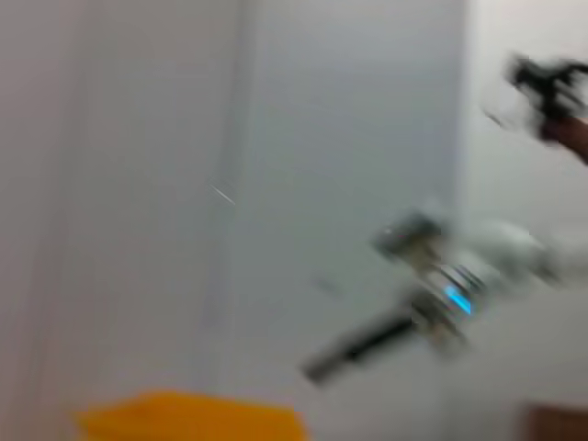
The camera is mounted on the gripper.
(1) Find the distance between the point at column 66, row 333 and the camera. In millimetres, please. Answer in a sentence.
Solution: The point at column 66, row 333 appears at a camera distance of 631 mm.
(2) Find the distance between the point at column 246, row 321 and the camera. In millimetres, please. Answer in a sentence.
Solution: The point at column 246, row 321 appears at a camera distance of 986 mm.
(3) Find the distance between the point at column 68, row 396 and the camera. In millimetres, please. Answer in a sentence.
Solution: The point at column 68, row 396 appears at a camera distance of 635 mm.
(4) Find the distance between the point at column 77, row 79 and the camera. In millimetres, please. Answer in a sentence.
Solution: The point at column 77, row 79 appears at a camera distance of 643 mm.
